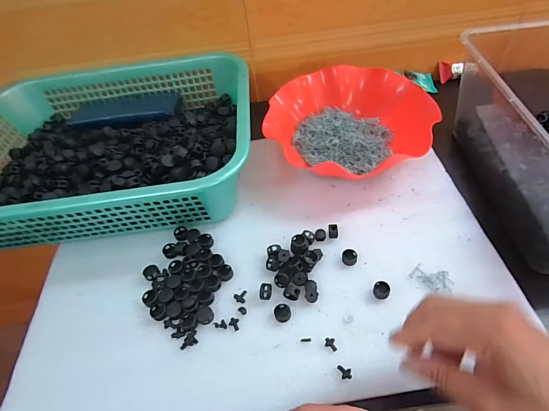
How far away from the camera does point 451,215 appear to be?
0.424 m

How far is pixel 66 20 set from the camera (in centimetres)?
53.3

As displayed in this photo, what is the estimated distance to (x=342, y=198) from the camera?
18.36 inches

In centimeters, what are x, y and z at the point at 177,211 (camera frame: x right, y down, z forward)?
(-11.3, 0.8, 42.3)

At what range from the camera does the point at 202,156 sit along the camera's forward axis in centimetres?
44.0

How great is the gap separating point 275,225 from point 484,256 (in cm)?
24.5

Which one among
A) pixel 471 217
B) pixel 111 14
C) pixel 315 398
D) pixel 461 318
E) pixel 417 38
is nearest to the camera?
pixel 461 318

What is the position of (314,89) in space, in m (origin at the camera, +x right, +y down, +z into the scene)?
(0.063, -0.181, 0.547)

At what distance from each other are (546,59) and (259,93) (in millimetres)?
535

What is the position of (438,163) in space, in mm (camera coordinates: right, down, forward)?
(232, -59, 485)

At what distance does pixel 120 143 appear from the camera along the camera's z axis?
1.611 feet

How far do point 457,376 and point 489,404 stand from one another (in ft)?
0.076

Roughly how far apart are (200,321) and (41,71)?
1.681 feet

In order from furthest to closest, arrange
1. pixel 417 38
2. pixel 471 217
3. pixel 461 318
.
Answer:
pixel 417 38 → pixel 471 217 → pixel 461 318

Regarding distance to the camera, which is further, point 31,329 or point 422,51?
point 422,51

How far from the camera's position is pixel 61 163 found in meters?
0.488

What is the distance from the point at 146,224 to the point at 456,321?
354mm

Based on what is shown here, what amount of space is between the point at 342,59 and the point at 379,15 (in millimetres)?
90

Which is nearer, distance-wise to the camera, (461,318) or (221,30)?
(461,318)

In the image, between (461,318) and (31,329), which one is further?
(31,329)

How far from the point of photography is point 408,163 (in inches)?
19.38

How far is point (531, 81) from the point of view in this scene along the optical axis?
51.7 cm

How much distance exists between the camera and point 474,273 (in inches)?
14.70
